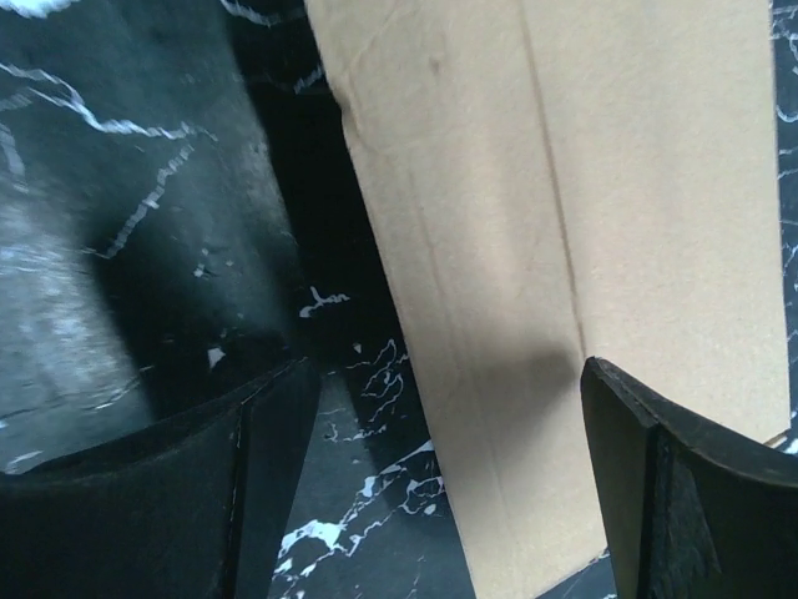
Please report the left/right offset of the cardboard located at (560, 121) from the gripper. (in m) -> Right by 0.03 meters.
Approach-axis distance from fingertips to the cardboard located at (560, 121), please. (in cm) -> About 4 centimeters.
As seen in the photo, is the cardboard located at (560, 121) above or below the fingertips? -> Above.
